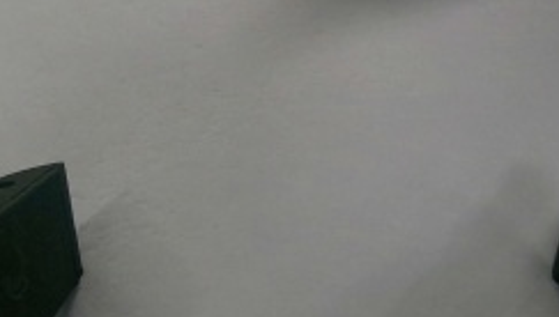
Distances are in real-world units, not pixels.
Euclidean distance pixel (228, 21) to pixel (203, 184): 45 mm
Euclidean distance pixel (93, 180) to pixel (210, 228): 27 mm
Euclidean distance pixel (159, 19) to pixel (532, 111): 92 mm
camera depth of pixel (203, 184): 106 mm
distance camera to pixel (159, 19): 127 mm
